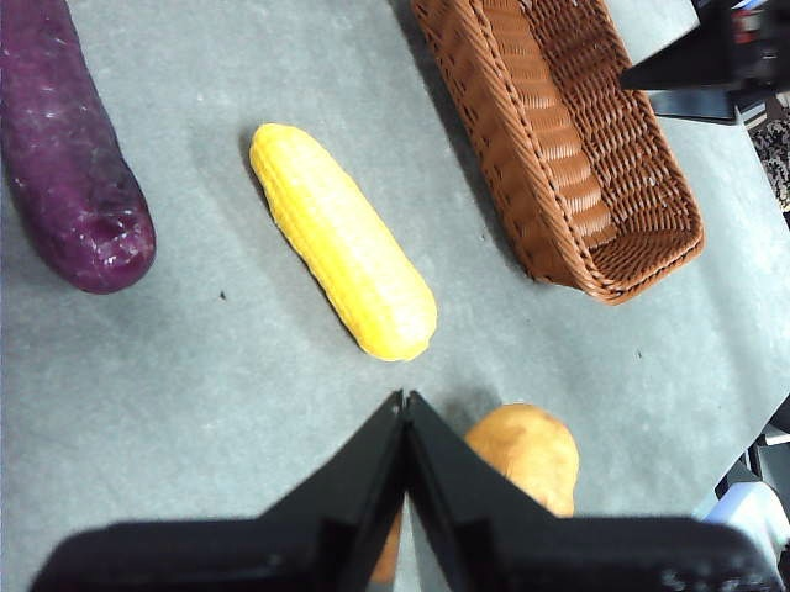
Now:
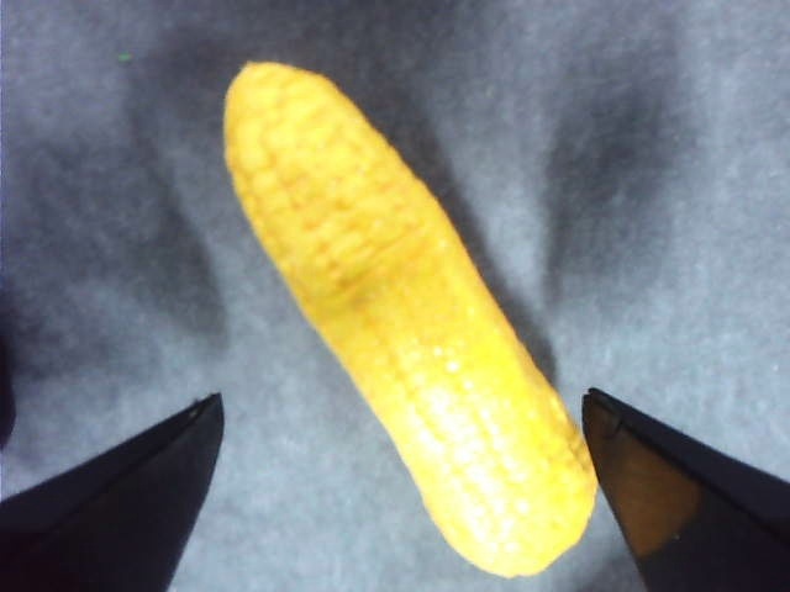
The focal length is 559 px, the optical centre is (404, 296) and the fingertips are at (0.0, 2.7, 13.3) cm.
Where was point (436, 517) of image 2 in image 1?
[357, 330]
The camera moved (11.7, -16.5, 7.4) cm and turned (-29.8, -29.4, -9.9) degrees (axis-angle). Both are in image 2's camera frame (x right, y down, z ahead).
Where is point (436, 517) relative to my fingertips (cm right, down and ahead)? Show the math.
In image 1: (357, 330)
Lens distortion: small
Corrected for the turn = (357, 330) rotated by (29.8, 29.4, 9.9) degrees = (703, 19)
Parallax in y = 19 − 517 = -498 px
Pixels from centre = 19 − 296 = -277 px
Depth = (focal length × move down − pixels from centre × move ahead) / parallax = (559 × (-16.5) − (-277) × 7.4) / (-498) = (-9223.5 − (-2049.8)) / (-498) = -7173.7 / (-498) = 14.4 cm
Right of the camera = (x − centre x) × depth / focal length = (436 − 404) × 14.4 / 559 = 0.8 cm
Down from the camera = (y − centre y) × depth / focal length = (517 − 296) × 14.4 / 559 = 5.7 cm
From the fingertips = (right, down, depth) − fingertips = (0.8, 5.7, 14.4) − (0.0, 2.7, 13.3) = (0.8, 3.0, 1.1) cm
Between the fingers? no
